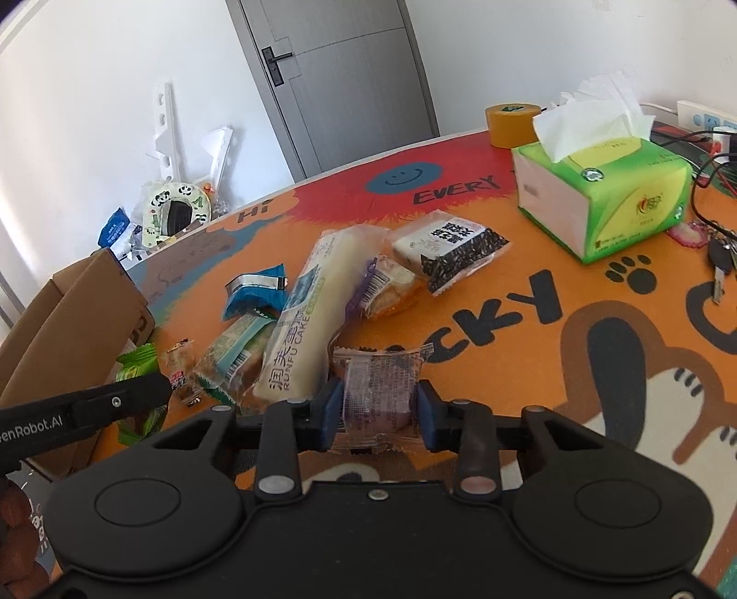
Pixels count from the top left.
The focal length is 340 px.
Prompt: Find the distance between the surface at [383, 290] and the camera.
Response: Depth: 21.3 centimetres.

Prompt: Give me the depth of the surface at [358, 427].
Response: Roughly 12.6 centimetres from the viewpoint.

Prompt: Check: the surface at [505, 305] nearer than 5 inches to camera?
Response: No.

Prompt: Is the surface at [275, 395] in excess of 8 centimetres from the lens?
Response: Yes.

